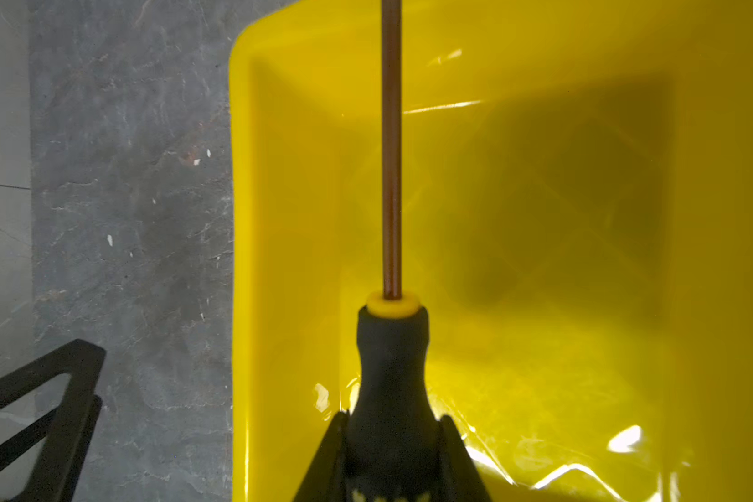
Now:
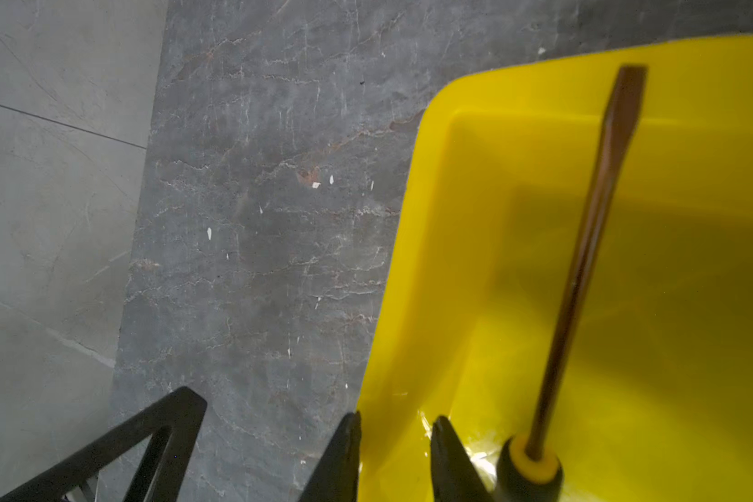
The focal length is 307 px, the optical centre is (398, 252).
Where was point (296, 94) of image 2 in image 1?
[165, 90]
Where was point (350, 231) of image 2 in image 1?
[232, 190]
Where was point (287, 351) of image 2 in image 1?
[201, 315]
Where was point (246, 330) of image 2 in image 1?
[161, 313]
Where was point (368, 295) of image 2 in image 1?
hidden
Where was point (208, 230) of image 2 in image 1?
[108, 238]
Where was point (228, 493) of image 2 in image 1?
[174, 474]
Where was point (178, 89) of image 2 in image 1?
[54, 116]
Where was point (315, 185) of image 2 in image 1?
[196, 162]
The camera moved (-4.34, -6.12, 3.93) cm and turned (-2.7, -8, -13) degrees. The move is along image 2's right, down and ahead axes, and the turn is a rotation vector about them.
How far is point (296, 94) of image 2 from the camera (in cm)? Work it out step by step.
Match in image 1: (165, 90)
Lens distortion: small, but non-square pixels can throw off triangulation
Estimated depth ≈ 21.5 cm
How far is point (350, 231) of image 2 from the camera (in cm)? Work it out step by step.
Match in image 1: (232, 190)
Lens distortion: small
Corrected for the turn = (232, 190) rotated by (2.7, 8, 13) degrees = (300, 149)
Shift in y = 149 - 231 = -82 px
Pixels from centre = 149 - 252 = -103 px
Depth = (focal length × move down - pixels from centre × move ahead) / shift = (307 × (-6.12) - (-103) × 3.93) / (-82) = (-1878.84 - (-404.79)) / (-82) = -1474.05 / (-82) = 18.0 cm
